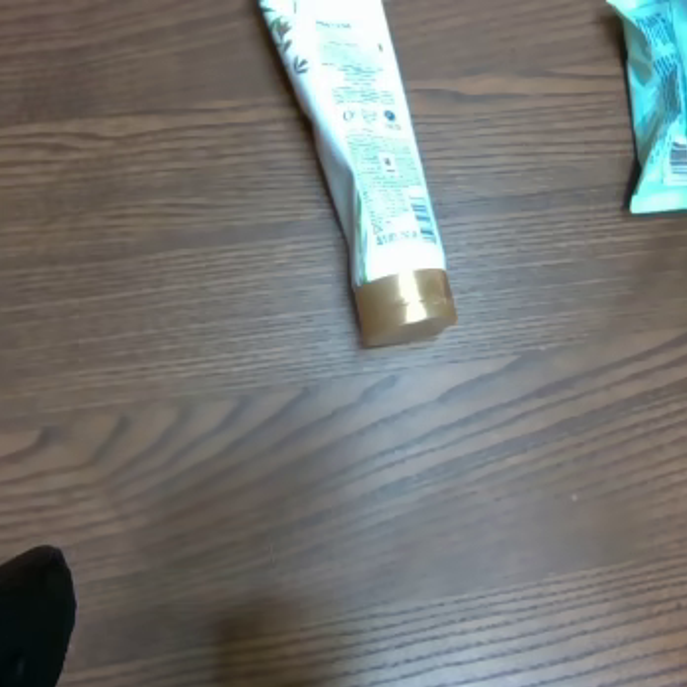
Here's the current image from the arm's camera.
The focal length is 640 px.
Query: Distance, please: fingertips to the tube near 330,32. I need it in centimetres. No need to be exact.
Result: about 31 centimetres
